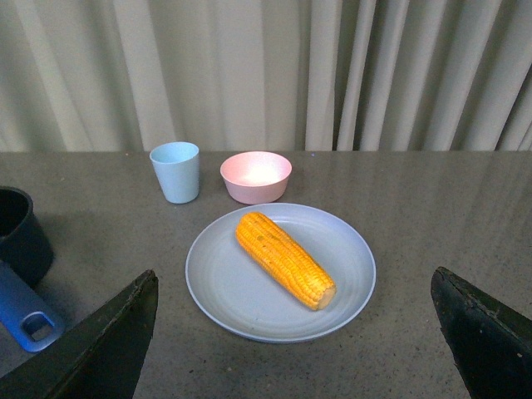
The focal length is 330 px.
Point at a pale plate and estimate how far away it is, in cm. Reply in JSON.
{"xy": [216, 291], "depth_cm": 38.2}
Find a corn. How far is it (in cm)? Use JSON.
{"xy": [287, 258], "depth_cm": 36.8}
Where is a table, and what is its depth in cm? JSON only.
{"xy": [433, 225], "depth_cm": 49.4}
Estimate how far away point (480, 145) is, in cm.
69.9
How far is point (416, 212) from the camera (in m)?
0.522
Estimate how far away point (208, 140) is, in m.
0.736
